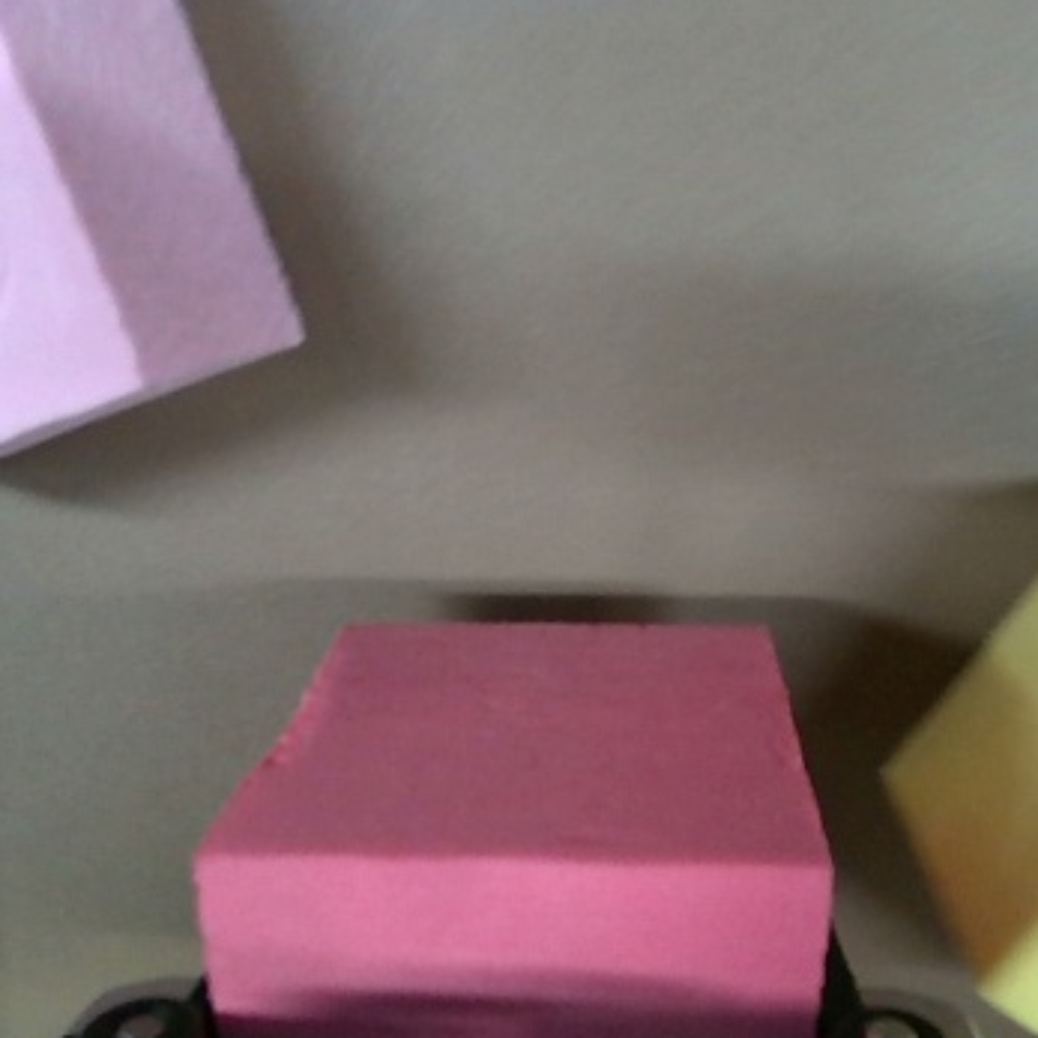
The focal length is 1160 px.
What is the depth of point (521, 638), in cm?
17.2
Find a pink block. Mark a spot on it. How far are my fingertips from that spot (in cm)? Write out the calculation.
Where the fingertips would meet: pixel (546, 959), depth ≈ 16.4 cm
Pink block: pixel (513, 895), depth ≈ 11.7 cm
Forward = object depth - fingertip depth = 11.7 - 16.4 = -4.7 cm
Right of the fingertips ≈ 0.0 cm
Down from the fingertips ≈ -2.5 cm
Total distance = √(forward² + right² + down²) = √((-4.7)² + 0.0² + (-2.5)²) = 5.3 cm
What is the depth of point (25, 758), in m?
0.198
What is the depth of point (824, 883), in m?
0.116
